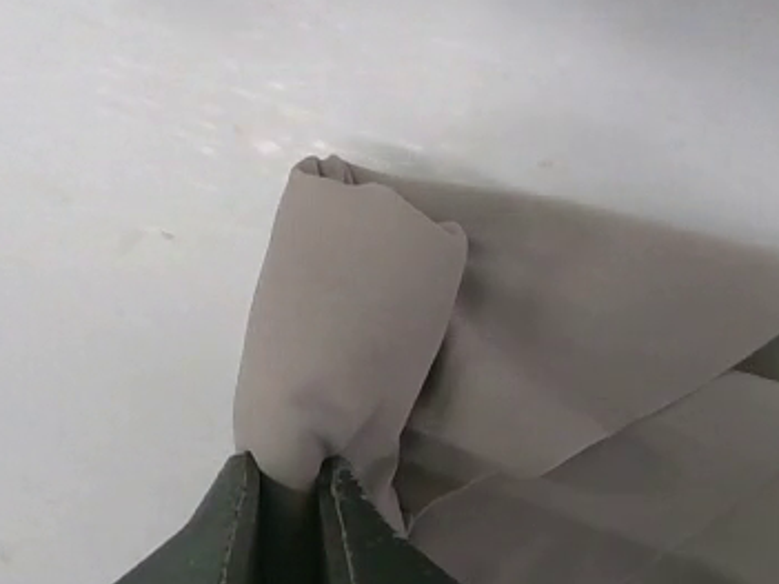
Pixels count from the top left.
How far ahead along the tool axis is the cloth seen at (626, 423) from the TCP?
12 millimeters in the pointing direction.
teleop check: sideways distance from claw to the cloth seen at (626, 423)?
61 millimeters right, roughly.
